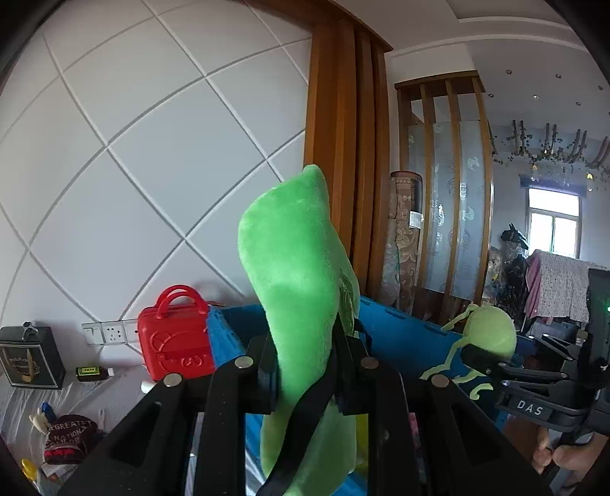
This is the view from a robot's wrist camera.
Query: I'd like the distance from the camera to point (438, 297).
Result: About 139.3 cm from the camera.
Query: I'd like the distance from the camera to point (405, 194).
Result: 121.1 cm, roughly.
Query: How far off is point (295, 366) from whoever took this picture?
Result: Maybe 8.0 cm.
Query: Give the depth of point (149, 130) relative to the camera.
Result: Point (149, 130) sits about 54.1 cm away.
